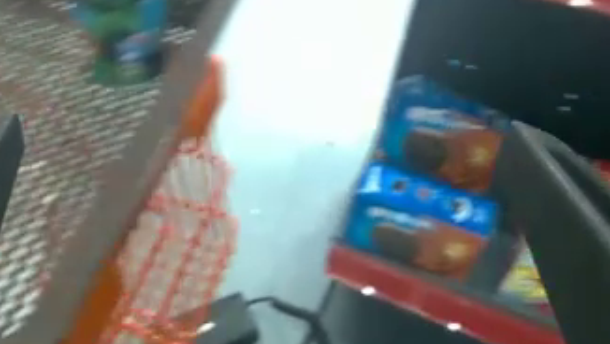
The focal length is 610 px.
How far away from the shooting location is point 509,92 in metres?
0.749

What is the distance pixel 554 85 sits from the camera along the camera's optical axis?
2.378ft

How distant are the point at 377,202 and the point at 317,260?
649 mm

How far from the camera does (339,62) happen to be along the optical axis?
5.340 feet

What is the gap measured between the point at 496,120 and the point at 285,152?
0.772 m

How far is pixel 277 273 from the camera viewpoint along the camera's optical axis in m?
1.273

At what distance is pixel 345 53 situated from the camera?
1649 mm

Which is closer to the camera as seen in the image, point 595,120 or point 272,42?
point 595,120

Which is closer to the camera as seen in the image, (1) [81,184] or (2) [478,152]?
(1) [81,184]

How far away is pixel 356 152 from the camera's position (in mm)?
1463

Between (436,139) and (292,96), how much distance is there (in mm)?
843

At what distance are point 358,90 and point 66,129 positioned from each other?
3.983 ft

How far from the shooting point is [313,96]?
5.115 feet

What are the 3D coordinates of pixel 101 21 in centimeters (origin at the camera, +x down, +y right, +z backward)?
(-9.8, -13.2, -38.8)

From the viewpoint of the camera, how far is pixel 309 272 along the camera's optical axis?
1279 mm

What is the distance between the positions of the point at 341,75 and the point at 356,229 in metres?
0.956

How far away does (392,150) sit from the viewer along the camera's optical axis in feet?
2.558

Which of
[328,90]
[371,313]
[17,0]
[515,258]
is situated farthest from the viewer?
[328,90]

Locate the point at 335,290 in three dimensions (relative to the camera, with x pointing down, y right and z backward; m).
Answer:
(0.213, 0.051, -1.133)

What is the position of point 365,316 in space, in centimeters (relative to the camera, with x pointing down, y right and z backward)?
(25.3, 10.1, -110.8)

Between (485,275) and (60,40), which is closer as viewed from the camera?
(60,40)

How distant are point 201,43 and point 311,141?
3.595 feet

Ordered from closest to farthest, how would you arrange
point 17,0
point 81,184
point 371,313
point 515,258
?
point 81,184, point 17,0, point 515,258, point 371,313
